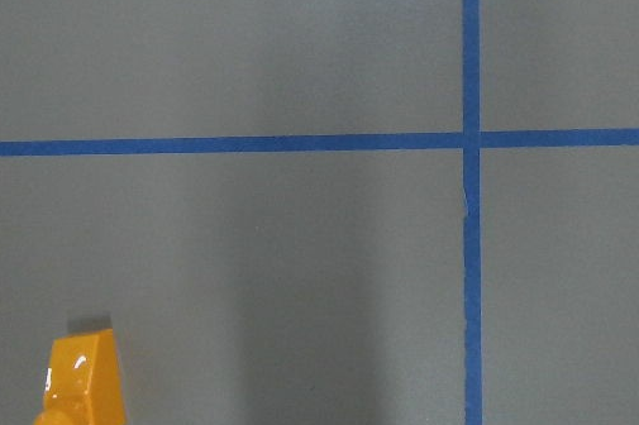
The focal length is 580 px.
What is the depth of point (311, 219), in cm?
36.8
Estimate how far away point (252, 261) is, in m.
0.373
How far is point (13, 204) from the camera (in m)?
0.398
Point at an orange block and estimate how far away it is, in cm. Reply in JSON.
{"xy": [82, 401], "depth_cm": 34.7}
